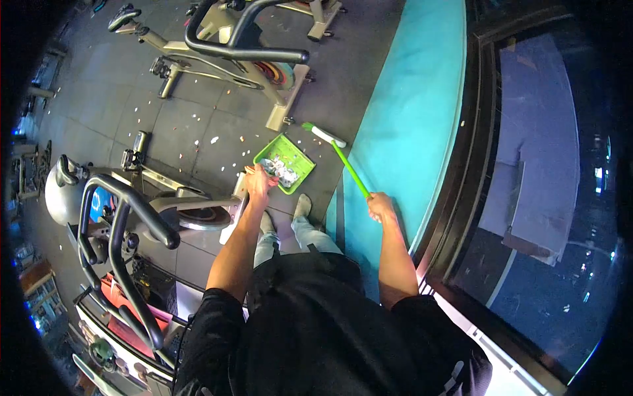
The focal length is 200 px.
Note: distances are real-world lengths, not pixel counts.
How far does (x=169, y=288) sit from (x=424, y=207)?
68.25 inches

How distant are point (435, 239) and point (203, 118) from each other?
1.482 meters

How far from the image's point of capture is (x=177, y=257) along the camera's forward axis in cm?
129.8

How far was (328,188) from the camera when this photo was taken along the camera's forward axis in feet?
4.547

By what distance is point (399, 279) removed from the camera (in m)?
0.385

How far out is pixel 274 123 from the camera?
3.759 ft

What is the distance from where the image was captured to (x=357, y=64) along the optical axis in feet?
4.005

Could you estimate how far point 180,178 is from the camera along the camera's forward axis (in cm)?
122.1

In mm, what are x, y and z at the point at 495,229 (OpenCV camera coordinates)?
(1258, 230, 1031)

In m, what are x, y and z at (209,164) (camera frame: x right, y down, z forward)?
(-0.755, -0.228, 1.230)

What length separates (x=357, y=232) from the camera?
2.749 feet

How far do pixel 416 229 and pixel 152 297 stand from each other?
1642 millimetres

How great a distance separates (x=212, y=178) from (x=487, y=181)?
143.7 centimetres

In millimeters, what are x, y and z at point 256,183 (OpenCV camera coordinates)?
(-155, -36, 484)

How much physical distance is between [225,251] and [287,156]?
0.989 m

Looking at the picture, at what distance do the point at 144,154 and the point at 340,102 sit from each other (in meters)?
1.566

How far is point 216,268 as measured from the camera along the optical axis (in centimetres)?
33.9

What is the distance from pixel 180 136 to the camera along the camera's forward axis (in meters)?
1.159
